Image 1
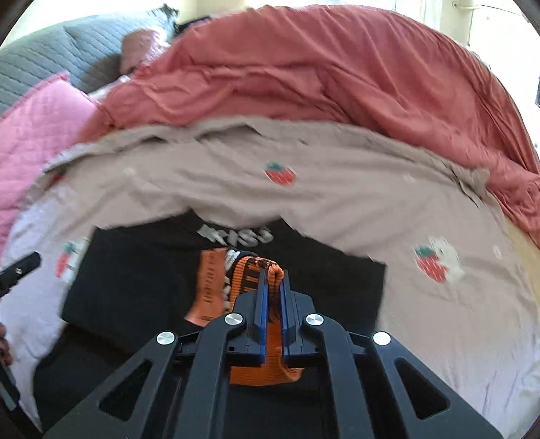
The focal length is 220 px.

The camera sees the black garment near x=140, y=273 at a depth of 218 mm.
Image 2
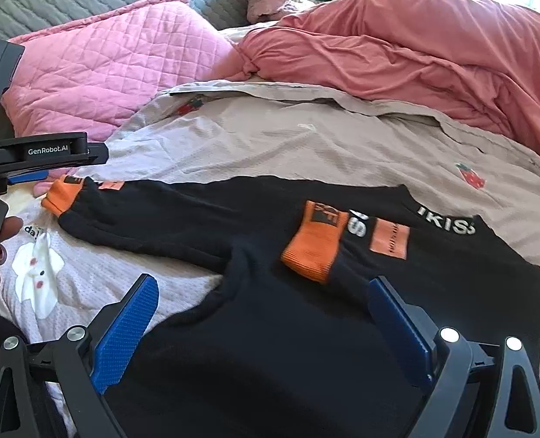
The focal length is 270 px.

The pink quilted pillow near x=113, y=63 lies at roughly 468 mm from the camera.
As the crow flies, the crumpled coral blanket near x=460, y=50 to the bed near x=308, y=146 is 450 mm.
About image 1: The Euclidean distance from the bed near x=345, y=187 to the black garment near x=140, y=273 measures 334 mm.
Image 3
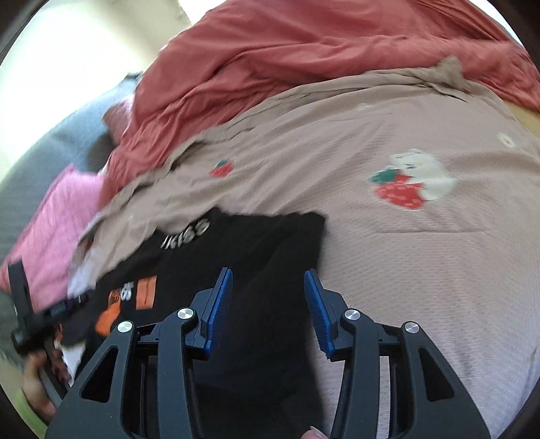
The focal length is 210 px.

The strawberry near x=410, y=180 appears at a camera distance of 180 mm.
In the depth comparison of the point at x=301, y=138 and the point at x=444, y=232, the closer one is the point at x=444, y=232.
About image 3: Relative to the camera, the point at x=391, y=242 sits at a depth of 159 mm.
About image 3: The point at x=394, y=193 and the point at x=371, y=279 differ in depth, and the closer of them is the point at x=371, y=279.
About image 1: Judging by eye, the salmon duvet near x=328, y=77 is 433 mm from the camera.
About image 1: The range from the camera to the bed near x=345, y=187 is 354 mm.
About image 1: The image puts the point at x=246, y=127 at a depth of 442 mm.
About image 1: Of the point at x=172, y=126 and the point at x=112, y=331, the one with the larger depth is the point at x=172, y=126.
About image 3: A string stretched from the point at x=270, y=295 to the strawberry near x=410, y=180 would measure 180 mm.
